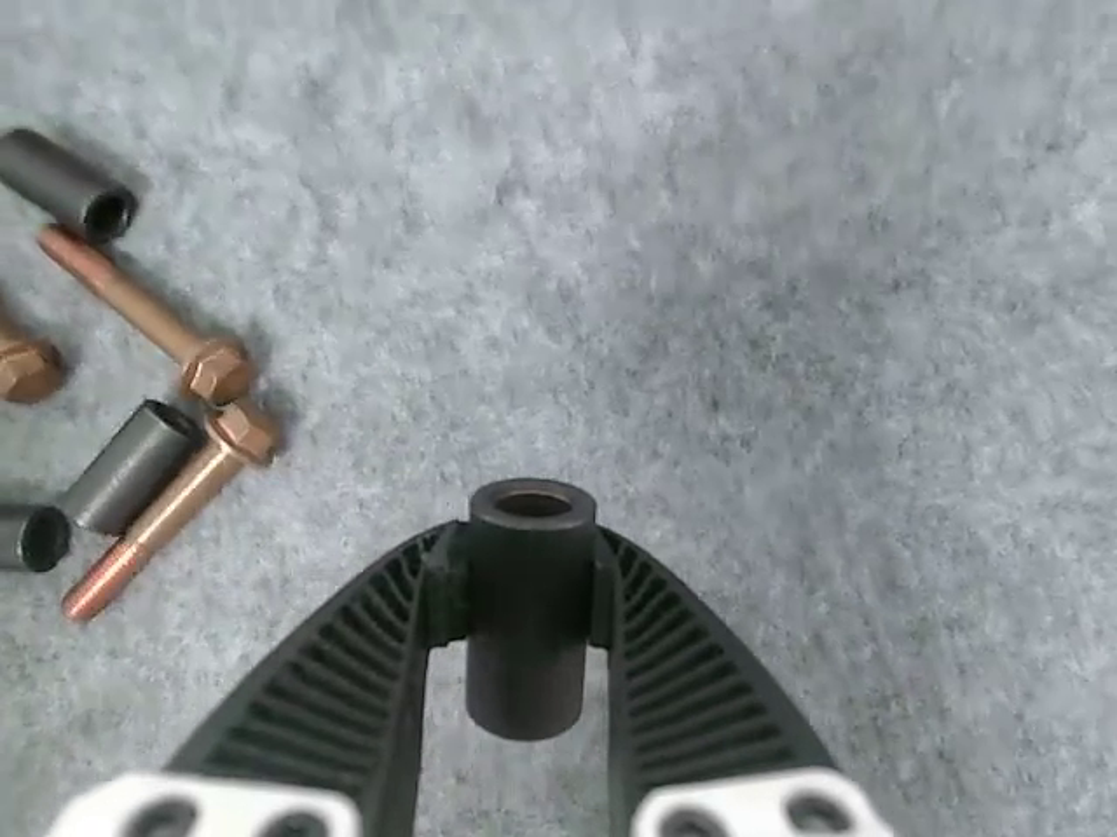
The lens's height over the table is 21.5 centimetres.
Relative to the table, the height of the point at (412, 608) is 10.6 centimetres.
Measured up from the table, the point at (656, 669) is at 11.5 centimetres.
